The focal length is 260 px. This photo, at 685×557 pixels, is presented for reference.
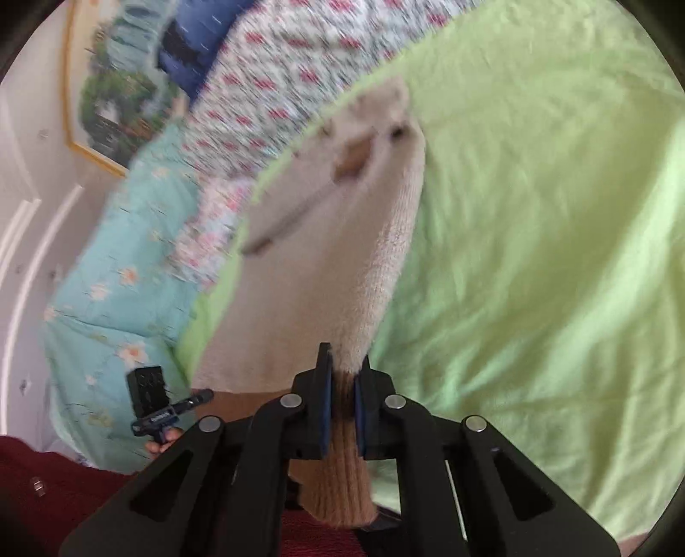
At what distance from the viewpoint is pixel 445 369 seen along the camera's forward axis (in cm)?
13.4

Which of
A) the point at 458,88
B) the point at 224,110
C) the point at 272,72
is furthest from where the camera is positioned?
the point at 224,110

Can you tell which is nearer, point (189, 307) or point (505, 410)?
point (505, 410)

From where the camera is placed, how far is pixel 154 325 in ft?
2.482

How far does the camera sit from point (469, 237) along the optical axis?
16.4 centimetres

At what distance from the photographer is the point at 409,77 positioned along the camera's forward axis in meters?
0.375

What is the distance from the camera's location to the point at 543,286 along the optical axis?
0.110 meters

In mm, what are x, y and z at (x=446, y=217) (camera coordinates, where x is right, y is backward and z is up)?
(82, -190, 53)

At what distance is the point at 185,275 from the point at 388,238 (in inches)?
37.88

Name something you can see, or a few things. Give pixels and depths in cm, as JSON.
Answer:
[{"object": "floral quilt", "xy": [278, 64], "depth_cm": 50.5}]

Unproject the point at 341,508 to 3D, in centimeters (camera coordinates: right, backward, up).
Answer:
(0.1, -8.0, -9.0)

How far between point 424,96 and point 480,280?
342mm

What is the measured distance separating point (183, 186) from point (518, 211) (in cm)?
110.3

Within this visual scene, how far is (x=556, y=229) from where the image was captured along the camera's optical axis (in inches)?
4.46

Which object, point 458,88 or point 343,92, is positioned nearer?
point 458,88

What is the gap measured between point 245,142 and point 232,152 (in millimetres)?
104

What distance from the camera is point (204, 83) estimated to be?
575mm

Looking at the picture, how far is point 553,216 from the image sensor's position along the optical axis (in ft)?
0.383
